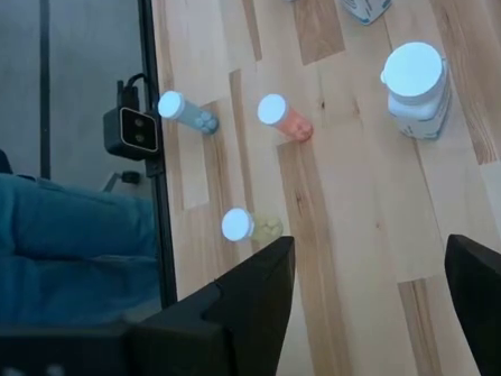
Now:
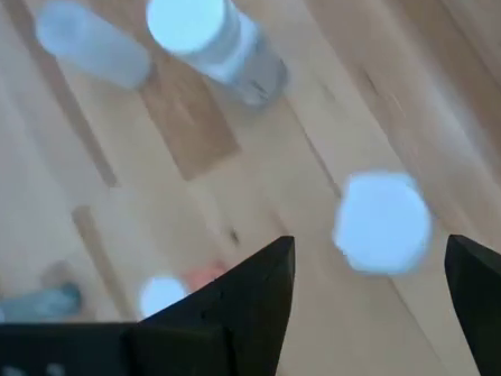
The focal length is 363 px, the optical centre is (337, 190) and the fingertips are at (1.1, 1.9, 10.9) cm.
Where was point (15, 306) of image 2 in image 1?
[187, 108]
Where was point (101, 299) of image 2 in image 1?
[229, 128]
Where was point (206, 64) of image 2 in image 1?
out of view
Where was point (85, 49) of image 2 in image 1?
out of view
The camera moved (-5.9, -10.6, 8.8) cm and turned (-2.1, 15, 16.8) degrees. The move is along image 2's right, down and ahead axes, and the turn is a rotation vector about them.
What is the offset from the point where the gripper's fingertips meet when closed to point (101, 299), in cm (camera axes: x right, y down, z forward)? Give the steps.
Same point in image 1: (229, 128)
Lens distortion: small
With the camera's turn undone = (229, 128) rotated by (2.1, -15, -16.8) degrees = (96, 159)
Parallax in y = 159 − 299 = -140 px
Pixels from centre = 159 − 190 = -31 px
Depth = (focal length × move down − pixels from centre × move ahead) ÷ parallax = (363 × (-10.6) − (-31) × 8.8) ÷ (-140) = (-3847.8 − (-272.8)) ÷ (-140) = -3575 ÷ (-140) = 25.5 cm
Right of the camera ≈ -16.8 cm
Down from the camera ≈ 7.8 cm
From the fingertips = (right, down, depth) − fingertips = (-16.8, 7.8, 25.5) − (1.1, 1.9, 10.9) = (-17.9, 5.9, 14.6) cm
Between the fingers? no
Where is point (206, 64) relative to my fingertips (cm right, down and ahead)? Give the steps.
Same point in image 1: out of view, so can't triangulate
Estimated depth ≈ 18.1 cm
Right of the camera = (x − centre x) × depth ÷ focal length = (206 − 337) × 18.1 ÷ 363 = -6.5 cm
Down from the camera = (y − centre y) × depth ÷ focal length = (64 − 190) × 18.1 ÷ 363 = -6.3 cm
From the fingertips = (right, down, depth) − fingertips = (-6.5, -6.3, 18.1) − (1.1, 1.9, 10.9) = (-7.6, -8.2, 7.2) cm
Between the fingers? no
